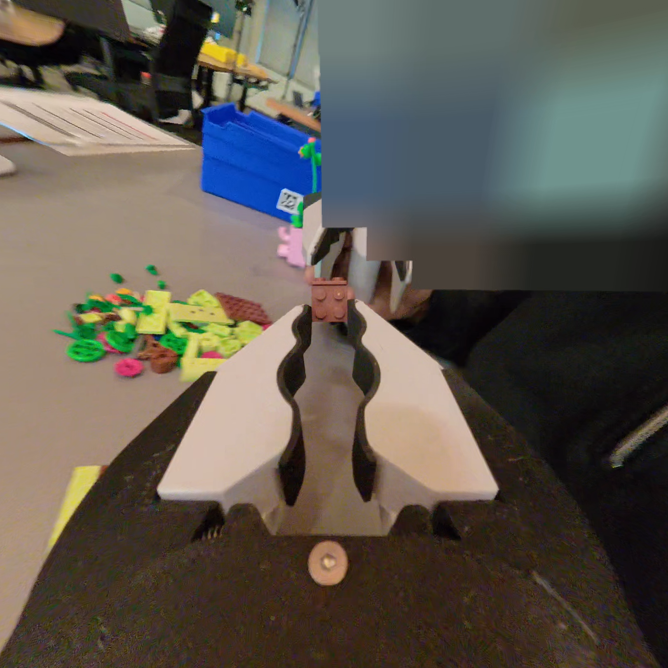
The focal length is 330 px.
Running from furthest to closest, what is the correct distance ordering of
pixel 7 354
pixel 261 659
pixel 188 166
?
pixel 188 166, pixel 7 354, pixel 261 659

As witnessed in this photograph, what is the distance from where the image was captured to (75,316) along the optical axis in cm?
22.2

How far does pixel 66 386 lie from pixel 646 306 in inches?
13.35

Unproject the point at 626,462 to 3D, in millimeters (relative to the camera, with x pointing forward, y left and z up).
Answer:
(165, -146, -65)

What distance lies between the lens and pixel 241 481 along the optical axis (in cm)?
6.5

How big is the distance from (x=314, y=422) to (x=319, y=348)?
3.42 inches

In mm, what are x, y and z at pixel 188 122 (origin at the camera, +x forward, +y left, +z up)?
(2226, 973, 1408)

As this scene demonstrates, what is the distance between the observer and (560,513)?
0.199 feet

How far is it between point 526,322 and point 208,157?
453 millimetres

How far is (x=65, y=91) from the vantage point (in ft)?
8.72

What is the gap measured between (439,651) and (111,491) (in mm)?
61

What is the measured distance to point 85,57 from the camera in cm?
214.9

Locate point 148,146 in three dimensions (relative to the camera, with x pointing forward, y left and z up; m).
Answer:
(0.553, 0.308, 0.311)

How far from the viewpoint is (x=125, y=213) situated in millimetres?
364

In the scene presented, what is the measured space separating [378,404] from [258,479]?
33 mm

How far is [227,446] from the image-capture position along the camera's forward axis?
72 millimetres

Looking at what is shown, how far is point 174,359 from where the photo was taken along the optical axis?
0.726 feet

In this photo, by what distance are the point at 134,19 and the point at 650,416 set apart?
21.488 feet

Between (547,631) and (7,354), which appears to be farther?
(7,354)

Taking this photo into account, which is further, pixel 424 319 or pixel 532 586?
pixel 424 319

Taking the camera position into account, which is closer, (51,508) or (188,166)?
(51,508)

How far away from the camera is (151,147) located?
55.4cm

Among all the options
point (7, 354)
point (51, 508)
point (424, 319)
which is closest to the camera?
point (51, 508)
